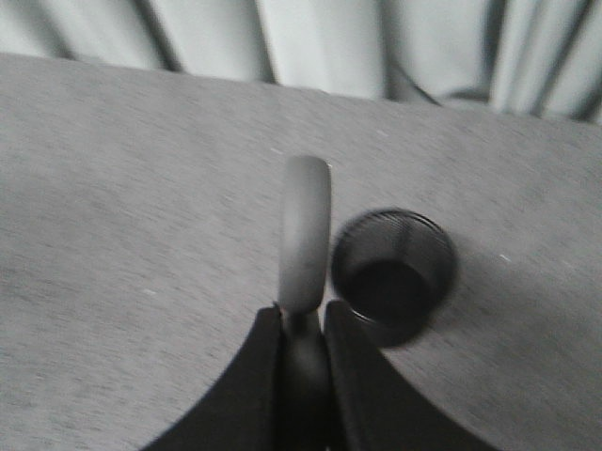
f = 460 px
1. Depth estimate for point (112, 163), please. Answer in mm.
That's 517mm.
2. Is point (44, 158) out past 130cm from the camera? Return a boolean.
False
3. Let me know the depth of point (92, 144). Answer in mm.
About 534mm from the camera.
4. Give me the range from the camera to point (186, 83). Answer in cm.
About 56.3cm from the camera.
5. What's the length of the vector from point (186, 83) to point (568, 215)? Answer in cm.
Just about 44.0cm.
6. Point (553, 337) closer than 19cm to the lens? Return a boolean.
False
